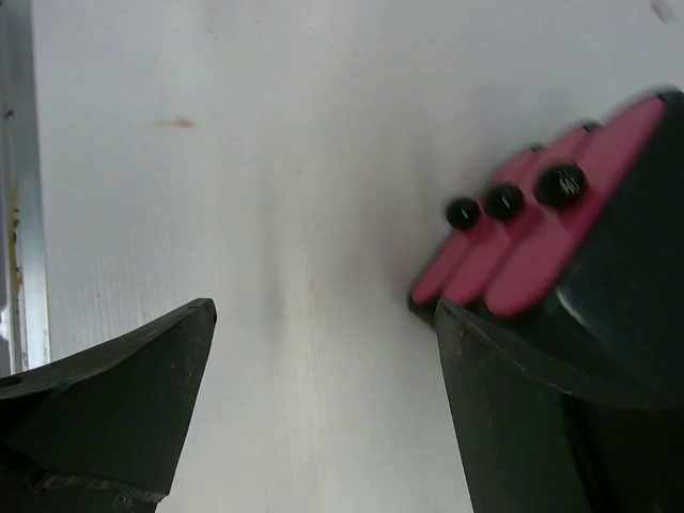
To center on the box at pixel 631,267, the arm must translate right.
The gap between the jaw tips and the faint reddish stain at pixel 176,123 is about 275 mm.
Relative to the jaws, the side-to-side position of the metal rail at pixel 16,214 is 248 mm left.
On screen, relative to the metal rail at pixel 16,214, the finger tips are lower.
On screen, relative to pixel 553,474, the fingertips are higher.
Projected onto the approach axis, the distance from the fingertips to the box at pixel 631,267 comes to 63 mm.
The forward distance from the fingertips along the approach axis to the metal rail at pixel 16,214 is 149 mm.
